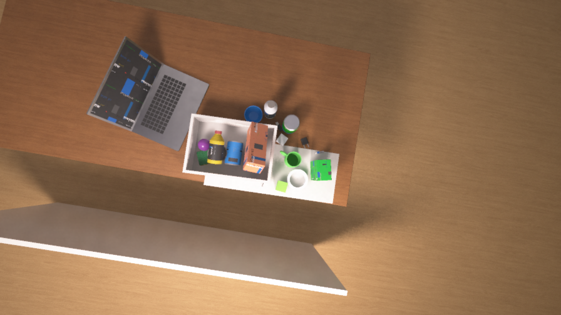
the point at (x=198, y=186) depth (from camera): 2.10 m.
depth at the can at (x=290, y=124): 1.34 m.
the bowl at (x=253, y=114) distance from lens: 1.43 m.
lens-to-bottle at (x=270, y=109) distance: 1.29 m.
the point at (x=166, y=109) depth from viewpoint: 1.40 m.
